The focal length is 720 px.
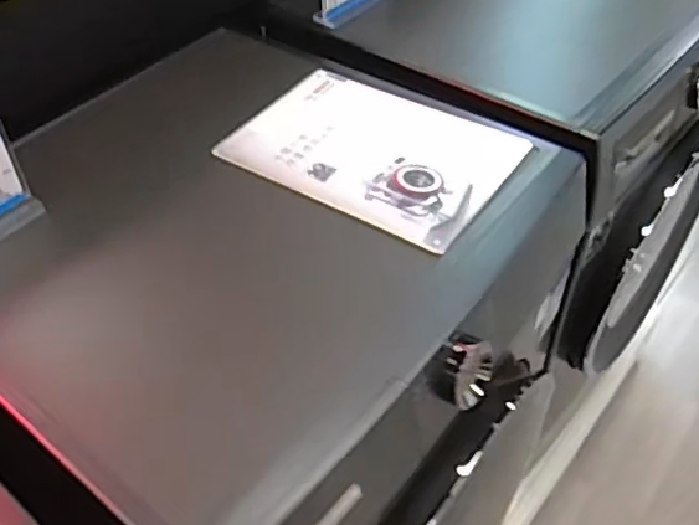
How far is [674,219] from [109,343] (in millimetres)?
1049

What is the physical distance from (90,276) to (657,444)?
4.362 ft

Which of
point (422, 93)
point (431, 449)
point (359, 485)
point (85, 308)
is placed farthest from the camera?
point (85, 308)

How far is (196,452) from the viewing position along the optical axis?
42.60 inches

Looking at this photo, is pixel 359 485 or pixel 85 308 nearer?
pixel 359 485

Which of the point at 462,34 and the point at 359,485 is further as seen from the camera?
the point at 462,34

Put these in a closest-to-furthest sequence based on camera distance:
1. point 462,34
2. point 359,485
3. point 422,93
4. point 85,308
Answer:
point 359,485
point 422,93
point 85,308
point 462,34

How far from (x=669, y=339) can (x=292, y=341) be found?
1.110 m

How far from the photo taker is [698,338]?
1.858 meters

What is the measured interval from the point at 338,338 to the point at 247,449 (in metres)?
0.217

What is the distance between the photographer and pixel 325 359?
113.9cm

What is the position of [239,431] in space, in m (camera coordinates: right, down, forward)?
(-0.169, 0.255, 1.106)

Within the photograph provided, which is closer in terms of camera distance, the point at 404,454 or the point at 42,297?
the point at 404,454

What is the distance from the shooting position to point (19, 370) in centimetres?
97.2

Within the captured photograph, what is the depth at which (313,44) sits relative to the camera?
3.268 feet

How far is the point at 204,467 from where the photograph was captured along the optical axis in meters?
1.087

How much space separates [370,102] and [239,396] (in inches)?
19.50

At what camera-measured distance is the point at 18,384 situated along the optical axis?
96.9cm

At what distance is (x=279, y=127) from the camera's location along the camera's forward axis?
0.855 metres

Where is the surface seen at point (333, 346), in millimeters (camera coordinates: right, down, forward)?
(-26, 131, 1137)

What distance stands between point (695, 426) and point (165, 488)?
4.108 ft

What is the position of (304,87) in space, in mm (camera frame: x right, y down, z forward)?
(-59, -229, 929)

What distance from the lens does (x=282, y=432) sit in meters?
1.108
